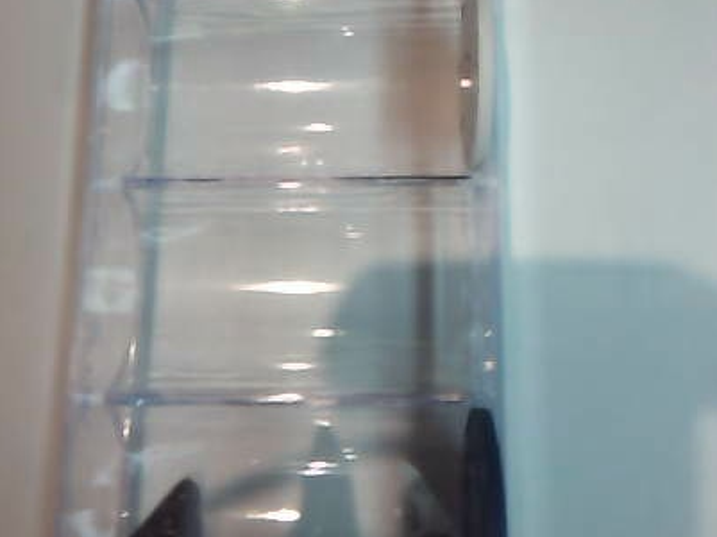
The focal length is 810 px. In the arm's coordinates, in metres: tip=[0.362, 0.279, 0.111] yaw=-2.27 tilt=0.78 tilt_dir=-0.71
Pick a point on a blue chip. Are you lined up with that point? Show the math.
Blue chip: at (480, 507)
Going straight down, the gripper lands at: (333, 429)
Offset right in the picture ≈ 0.026 m
Offset up in the picture ≈ -0.009 m
Picture right, in the arm's axes = (cos(yaw), sin(yaw)) = (cos(-2.27), sin(-2.27)) = (-0.644, -0.765)
Picture up, in the arm's axes = (-sin(yaw), cos(yaw)) = (0.765, -0.644)
Move = offset right · picture right + offset up · picture up = 0.026 · (-0.644, -0.765) + (-0.009) · (0.765, -0.644) = (-0.024, -0.014) m
Target = tip + move = (0.362, 0.279) + (-0.024, -0.014) = (0.338, 0.265) m
Length of the move = √((-0.024)² + (-0.014)²) = 0.028 m
Lined up (within 0.02 m)? 0.028 ≥ 0.02, so no
